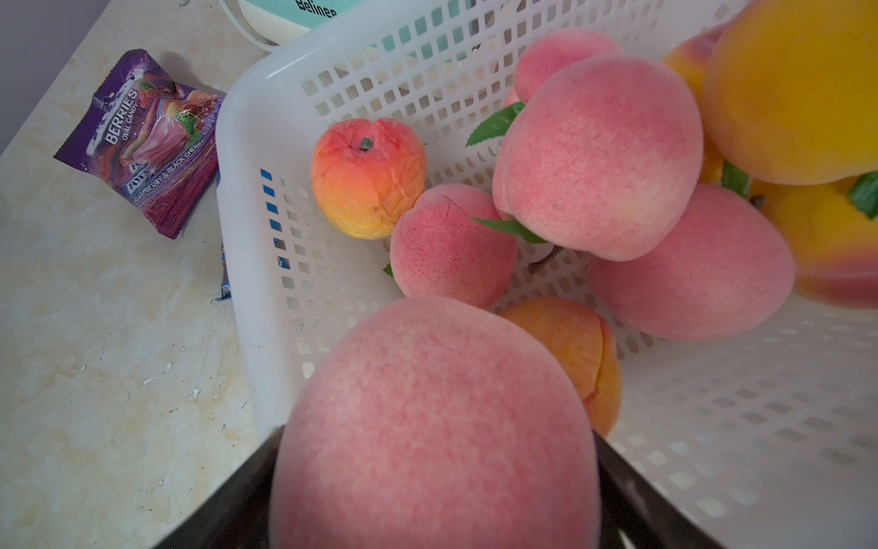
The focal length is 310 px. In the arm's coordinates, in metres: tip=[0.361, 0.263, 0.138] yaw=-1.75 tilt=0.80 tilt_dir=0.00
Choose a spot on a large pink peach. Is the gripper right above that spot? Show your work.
Large pink peach: pixel (370, 473)
Where the gripper would land: (431, 441)
Offset right in the image ≈ -0.003 m
Offset up in the image ≈ 0.001 m
Image right, in the arm's axes = (cos(yaw), sin(yaw)) = (cos(-1.75), sin(-1.75)) = (-0.178, -0.984)
Image up, in the arm's axes = (-sin(yaw), cos(yaw)) = (0.984, -0.178)
Move = offset right * image right + offset up * image up = -0.003 * (-0.178, -0.984) + 0.001 * (0.984, -0.178) = (0.002, 0.003) m
New position = tip + move = (0.361, 0.263) + (0.002, 0.003) = (0.363, 0.266) m
Distance to move = sqrt(0.002^2 + 0.003^2) = 0.004 m
Lined up (within 0.02 m)? 0.004 < 0.02, so yes
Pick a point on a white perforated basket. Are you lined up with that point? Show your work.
White perforated basket: pixel (748, 426)
Where the gripper would land: (431, 441)
Offset right in the image ≈ 0.129 m
Offset up in the image ≈ -0.001 m
Image right, in the arm's axes = (cos(yaw), sin(yaw)) = (cos(-1.75), sin(-1.75)) = (-0.178, -0.984)
Image up, in the arm's axes = (-sin(yaw), cos(yaw)) = (0.984, -0.178)
Move = offset right * image right + offset up * image up = 0.129 * (-0.178, -0.984) + (-0.001) * (0.984, -0.178) = (-0.024, -0.127) m
New position = tip + move = (0.361, 0.263) + (-0.024, -0.127) = (0.337, 0.136) m
Distance to move = sqrt((-0.024)^2 + (-0.127)^2) = 0.129 m
Lined up (within 0.02 m)? 0.129 >= 0.02, so no
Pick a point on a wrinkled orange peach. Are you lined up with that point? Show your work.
Wrinkled orange peach: pixel (370, 157)
Where the gripper would land: (431, 441)
Offset right in the image ≈ -0.041 m
Offset up in the image ≈ 0.126 m
Image right, in the arm's axes = (cos(yaw), sin(yaw)) = (cos(-1.75), sin(-1.75)) = (-0.178, -0.984)
Image up, in the arm's axes = (-sin(yaw), cos(yaw)) = (0.984, -0.178)
Move = offset right * image right + offset up * image up = -0.041 * (-0.178, -0.984) + 0.126 * (0.984, -0.178) = (0.131, 0.018) m
New position = tip + move = (0.361, 0.263) + (0.131, 0.018) = (0.492, 0.281) m
Distance to move = sqrt(0.131^2 + 0.018^2) = 0.132 m
Lined up (within 0.02 m)? 0.132 >= 0.02, so no
